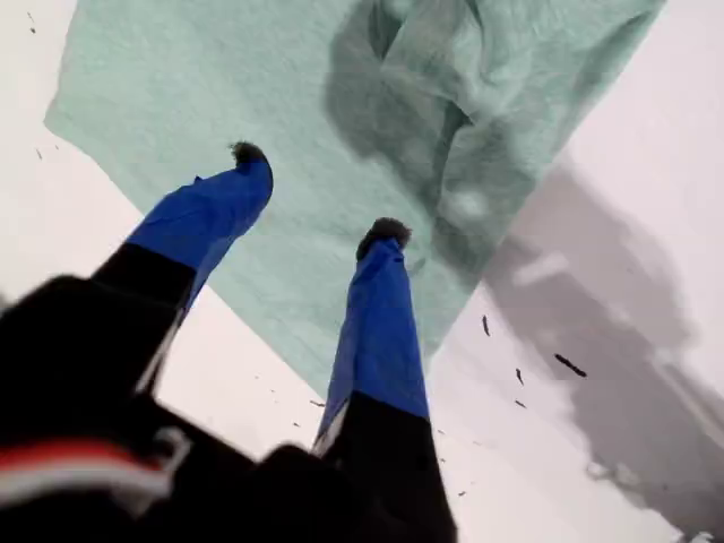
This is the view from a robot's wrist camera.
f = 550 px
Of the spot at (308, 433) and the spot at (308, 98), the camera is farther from the spot at (308, 433).
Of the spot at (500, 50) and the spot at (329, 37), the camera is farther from the spot at (329, 37).
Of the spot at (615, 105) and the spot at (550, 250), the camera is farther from the spot at (550, 250).
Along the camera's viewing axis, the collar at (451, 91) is 201 millimeters out.
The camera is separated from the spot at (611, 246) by 212 millimeters.
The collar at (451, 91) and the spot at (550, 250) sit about 75 millimeters from each other.
